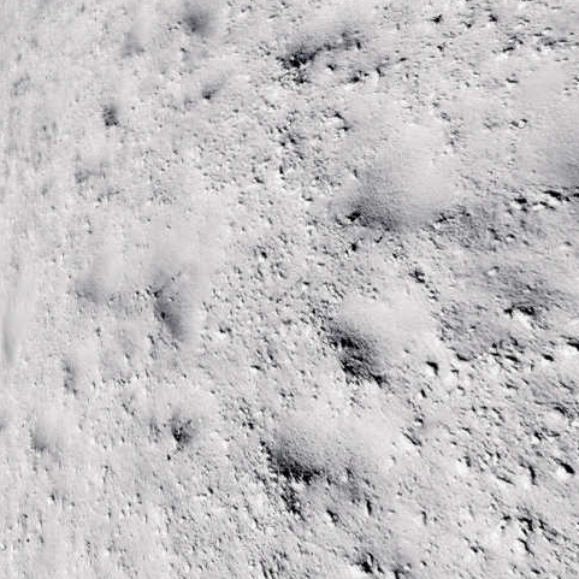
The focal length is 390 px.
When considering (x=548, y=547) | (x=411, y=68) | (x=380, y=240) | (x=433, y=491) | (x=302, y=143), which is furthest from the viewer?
(x=302, y=143)

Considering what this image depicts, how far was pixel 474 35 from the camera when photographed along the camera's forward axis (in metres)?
3.36

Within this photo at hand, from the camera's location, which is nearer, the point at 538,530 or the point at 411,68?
the point at 538,530

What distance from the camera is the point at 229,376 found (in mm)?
3693

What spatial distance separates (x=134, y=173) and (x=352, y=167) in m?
3.46

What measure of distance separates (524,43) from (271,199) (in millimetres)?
2376

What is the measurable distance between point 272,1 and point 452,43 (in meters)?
2.59

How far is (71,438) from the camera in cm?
475

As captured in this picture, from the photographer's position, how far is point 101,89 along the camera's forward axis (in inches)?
273

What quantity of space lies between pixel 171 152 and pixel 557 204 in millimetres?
4428

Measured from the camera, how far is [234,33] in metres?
5.22

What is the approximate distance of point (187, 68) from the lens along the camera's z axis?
5.61m

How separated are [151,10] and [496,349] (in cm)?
738

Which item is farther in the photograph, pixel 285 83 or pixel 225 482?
pixel 285 83

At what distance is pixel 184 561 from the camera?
3.36 meters

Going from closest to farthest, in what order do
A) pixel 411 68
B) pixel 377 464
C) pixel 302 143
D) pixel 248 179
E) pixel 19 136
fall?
1. pixel 377 464
2. pixel 411 68
3. pixel 302 143
4. pixel 248 179
5. pixel 19 136

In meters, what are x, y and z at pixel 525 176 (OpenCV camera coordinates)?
(1.66, -0.78, 2.81)

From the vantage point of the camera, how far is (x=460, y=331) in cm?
272

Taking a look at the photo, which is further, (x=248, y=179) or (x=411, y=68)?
(x=248, y=179)

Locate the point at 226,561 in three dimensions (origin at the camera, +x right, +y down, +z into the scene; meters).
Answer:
(-0.54, 2.36, 3.14)

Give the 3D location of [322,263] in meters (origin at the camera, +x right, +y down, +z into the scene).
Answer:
(0.29, -0.22, 3.50)

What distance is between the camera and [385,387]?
288 centimetres

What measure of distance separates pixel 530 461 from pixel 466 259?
55.0 inches
